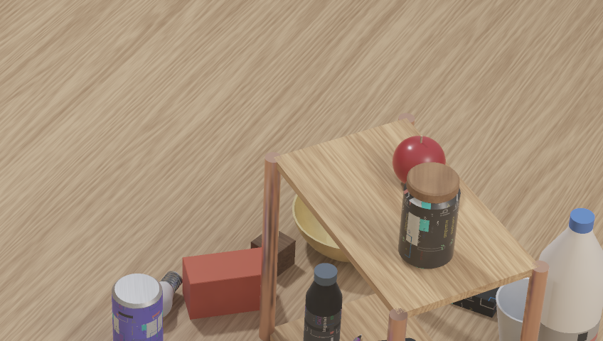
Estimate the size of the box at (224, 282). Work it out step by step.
Physical span ≈ 10.8 cm
Edges: (183, 288), (260, 278)
Span in the image = √((260 − 183)² + (288 − 278)²) = 78 px
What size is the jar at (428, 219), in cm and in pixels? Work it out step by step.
Physical span ≈ 12.6 cm
Edges: (423, 267), (435, 162)
Span in the image = √((435 − 423)² + (267 − 162)²) = 106 px
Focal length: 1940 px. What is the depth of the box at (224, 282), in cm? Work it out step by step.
Depth = focal length × physical span ÷ span in the image = 1940 × 10.8 ÷ 78 = 268.6 cm
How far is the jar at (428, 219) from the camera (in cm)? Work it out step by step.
Depth = focal length × physical span ÷ span in the image = 1940 × 12.6 ÷ 106 = 230.6 cm
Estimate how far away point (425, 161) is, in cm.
235.7
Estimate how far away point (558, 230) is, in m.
2.822
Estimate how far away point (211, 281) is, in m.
2.611
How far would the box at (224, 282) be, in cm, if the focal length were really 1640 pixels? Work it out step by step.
Depth = focal length × physical span ÷ span in the image = 1640 × 10.8 ÷ 78 = 227.1 cm
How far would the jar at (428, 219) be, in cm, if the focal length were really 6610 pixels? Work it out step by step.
Depth = focal length × physical span ÷ span in the image = 6610 × 12.6 ÷ 106 = 785.7 cm
